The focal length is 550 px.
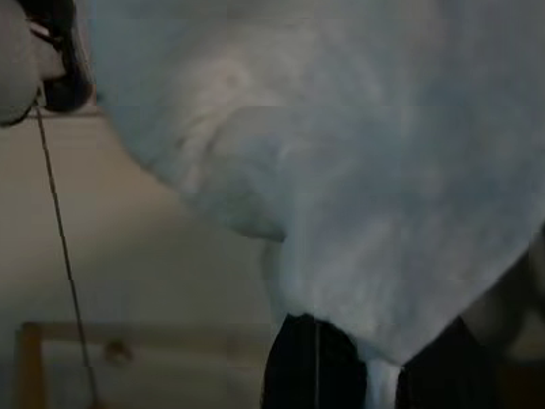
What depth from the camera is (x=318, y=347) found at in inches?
2.87

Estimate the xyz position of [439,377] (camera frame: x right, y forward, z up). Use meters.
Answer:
(0.020, 0.067, -0.021)

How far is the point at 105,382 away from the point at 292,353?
799 mm

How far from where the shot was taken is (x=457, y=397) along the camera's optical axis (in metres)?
0.065

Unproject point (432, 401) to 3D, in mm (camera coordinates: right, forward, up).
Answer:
(19, 67, -24)

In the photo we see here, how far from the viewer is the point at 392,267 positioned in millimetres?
74

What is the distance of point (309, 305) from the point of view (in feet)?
0.245

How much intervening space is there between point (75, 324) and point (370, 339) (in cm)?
74.6

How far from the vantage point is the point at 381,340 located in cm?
7.1

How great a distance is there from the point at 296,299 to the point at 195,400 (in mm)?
839

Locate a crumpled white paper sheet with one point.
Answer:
(382,102)

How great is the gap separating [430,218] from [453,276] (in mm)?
10

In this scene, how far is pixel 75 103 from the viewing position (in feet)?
2.051

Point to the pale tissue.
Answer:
(355, 102)

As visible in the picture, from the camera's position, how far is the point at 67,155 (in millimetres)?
650

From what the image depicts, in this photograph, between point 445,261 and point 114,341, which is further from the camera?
point 114,341

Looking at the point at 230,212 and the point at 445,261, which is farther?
the point at 230,212

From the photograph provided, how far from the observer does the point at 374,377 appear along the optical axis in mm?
71
